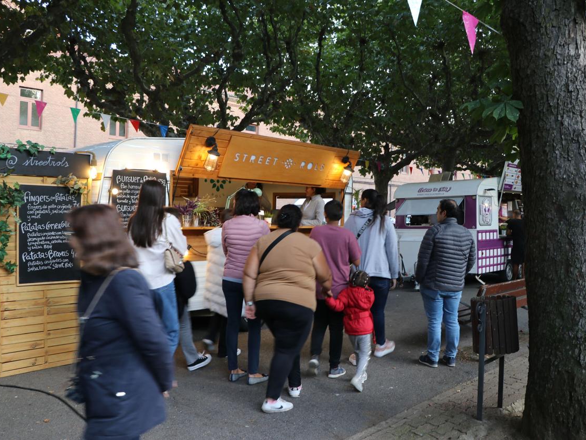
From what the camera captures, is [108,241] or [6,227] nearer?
[108,241]

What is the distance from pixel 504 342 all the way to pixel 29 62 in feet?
35.8

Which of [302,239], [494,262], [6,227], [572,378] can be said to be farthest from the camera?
[494,262]

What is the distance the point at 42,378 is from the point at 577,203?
193 inches

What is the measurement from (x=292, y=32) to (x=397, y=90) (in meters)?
3.39

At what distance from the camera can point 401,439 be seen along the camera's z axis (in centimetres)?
356

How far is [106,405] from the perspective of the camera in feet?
6.61

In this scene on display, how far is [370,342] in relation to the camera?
4.56 m

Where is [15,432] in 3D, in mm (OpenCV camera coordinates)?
(-2075, 1587, 3668)

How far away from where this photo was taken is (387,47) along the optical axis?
12399 millimetres

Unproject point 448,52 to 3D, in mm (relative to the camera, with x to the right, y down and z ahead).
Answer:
(4095, -4411, 12791)

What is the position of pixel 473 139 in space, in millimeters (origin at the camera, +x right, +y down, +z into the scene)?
(5137, -2281, 13762)

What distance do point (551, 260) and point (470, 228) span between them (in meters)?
8.33

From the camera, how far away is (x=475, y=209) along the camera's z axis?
11.3 meters

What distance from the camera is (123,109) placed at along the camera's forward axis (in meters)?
11.1

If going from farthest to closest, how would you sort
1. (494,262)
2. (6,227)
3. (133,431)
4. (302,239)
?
(494,262) → (6,227) → (302,239) → (133,431)

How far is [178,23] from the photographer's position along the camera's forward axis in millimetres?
11920

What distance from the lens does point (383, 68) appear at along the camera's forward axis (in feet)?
43.1

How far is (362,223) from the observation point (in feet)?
18.1

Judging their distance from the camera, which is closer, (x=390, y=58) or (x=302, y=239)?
(x=302, y=239)

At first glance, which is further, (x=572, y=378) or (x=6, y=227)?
(x=6, y=227)

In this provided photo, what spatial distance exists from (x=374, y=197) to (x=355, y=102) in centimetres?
799

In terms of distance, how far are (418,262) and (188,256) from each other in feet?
10.9
